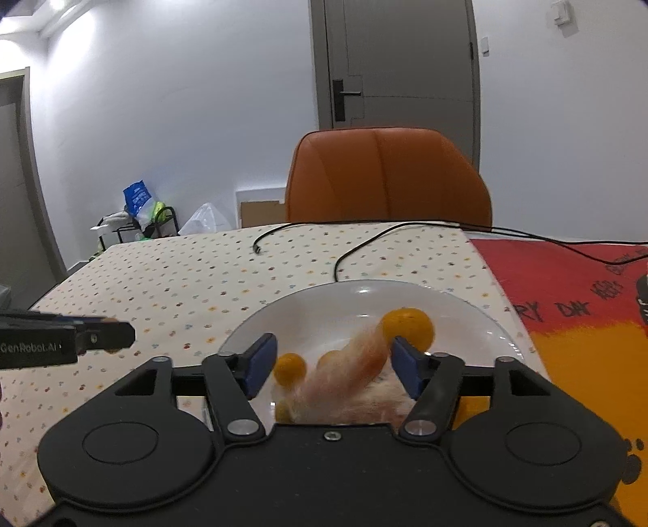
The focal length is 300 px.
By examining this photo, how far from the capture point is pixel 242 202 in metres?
1.711

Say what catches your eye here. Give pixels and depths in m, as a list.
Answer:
- plate (466, 308): 0.226 m

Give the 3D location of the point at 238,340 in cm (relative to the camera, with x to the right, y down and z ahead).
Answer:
(-7.0, 5.3, 21.4)

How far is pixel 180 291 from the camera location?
0.351 metres

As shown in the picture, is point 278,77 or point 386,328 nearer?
point 386,328

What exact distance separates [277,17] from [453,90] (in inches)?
41.39

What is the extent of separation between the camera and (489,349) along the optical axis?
193mm

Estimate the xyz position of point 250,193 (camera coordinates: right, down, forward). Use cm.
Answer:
(-48.1, -43.8, 169.7)

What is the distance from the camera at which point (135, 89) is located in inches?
55.58

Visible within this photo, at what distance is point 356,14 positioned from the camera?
1.191m

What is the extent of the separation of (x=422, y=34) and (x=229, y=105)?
1148mm

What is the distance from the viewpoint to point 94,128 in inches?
60.13

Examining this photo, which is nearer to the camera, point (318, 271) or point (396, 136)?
point (318, 271)

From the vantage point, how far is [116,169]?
66.04 inches

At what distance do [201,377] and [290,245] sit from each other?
37.5cm

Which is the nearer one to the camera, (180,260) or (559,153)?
(180,260)

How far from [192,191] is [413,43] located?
1573 mm

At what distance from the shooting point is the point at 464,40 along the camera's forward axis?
1.188 meters
